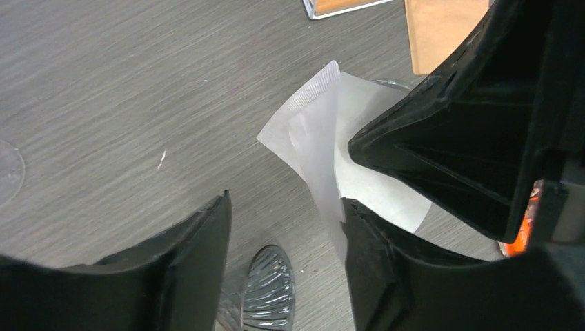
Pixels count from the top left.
the point at (547,204) z distance from camera (cm) ... 7.6
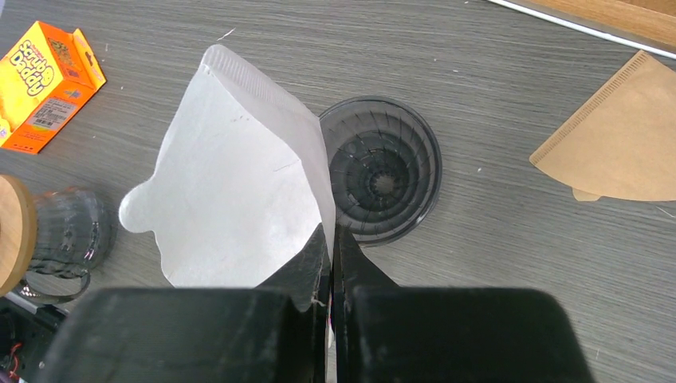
the point at (127,170) z distance from camera (cm) ... 41.6
